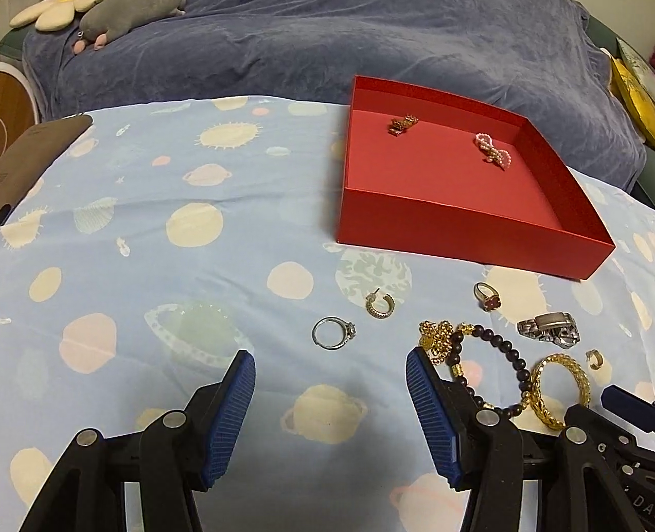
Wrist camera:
[INFO] the spot at (178, 221) z-depth (cm): 22
[INFO] camera range to the spot at (310, 140) (cm): 31
[INFO] the spot at (474, 250) depth from viewpoint (cm): 22
[INFO] measured distance the spot at (400, 174) to the spot at (474, 250) (cm): 11
[INFO] camera proximity the spot at (330, 335) vs the spot at (400, 174): spot at (330, 335)
[INFO] the spot at (317, 491) camera range (cm): 13
[INFO] Distance (the spot at (317, 491), the spot at (310, 140)) (cm): 30
